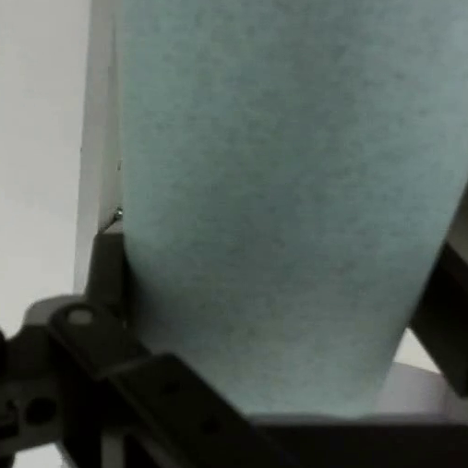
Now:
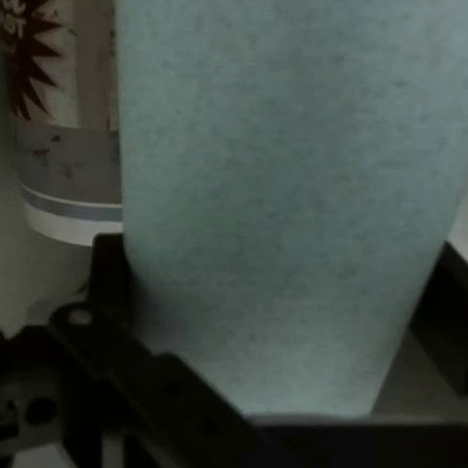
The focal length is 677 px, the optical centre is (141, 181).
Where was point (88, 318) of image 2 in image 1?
on the gripper
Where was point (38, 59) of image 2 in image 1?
out of view
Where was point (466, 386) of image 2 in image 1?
on the gripper
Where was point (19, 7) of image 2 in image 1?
out of view
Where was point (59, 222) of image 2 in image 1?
hidden
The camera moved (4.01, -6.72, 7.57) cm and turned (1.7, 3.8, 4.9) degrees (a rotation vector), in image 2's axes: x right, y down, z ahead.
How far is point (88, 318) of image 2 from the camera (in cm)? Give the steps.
In image 1: it moves with the camera, so can't triangulate
Depth ≈ 11.9 cm
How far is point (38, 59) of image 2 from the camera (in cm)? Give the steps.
In image 1: out of view, so can't triangulate
Depth ≈ 20.9 cm
